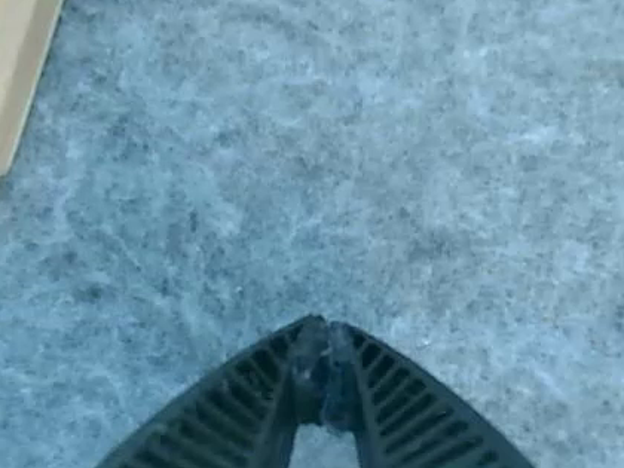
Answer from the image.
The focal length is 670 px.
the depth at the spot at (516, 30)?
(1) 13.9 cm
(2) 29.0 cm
1
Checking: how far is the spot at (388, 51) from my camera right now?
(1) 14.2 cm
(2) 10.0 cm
1
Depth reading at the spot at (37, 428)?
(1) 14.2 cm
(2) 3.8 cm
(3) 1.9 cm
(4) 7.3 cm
1
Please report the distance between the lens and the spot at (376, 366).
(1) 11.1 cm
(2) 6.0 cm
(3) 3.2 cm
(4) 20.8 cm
1
